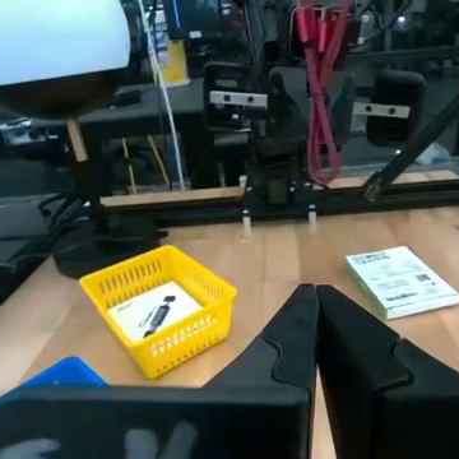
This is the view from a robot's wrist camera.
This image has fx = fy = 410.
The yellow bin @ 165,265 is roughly 11.5 centimeters across.
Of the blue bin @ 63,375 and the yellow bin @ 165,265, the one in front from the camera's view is the blue bin.
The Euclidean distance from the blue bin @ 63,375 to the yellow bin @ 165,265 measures 19.4 centimeters.
